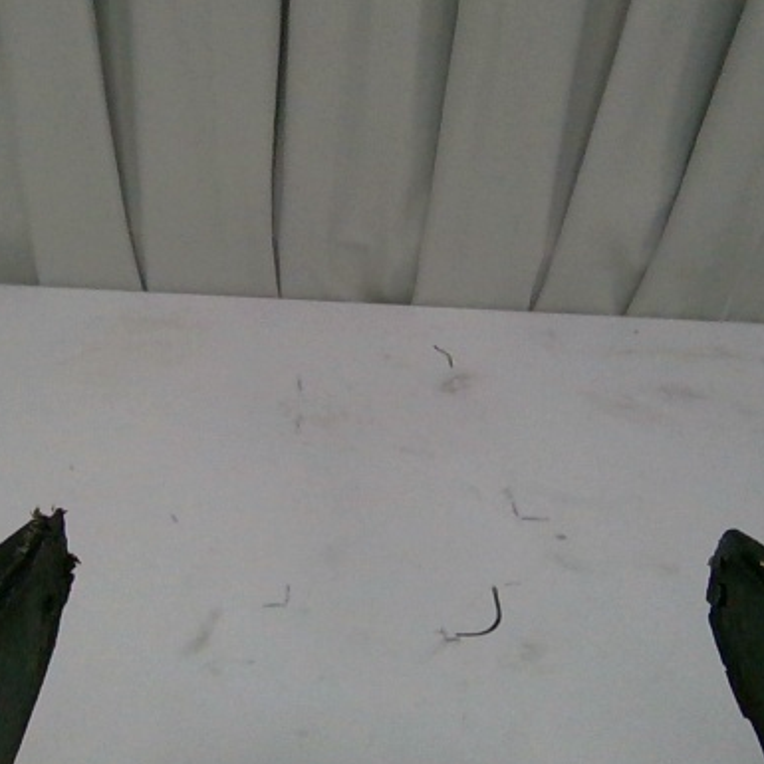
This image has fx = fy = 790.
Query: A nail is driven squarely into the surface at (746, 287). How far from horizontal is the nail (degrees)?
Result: 14
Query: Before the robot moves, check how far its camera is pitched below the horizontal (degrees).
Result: 32
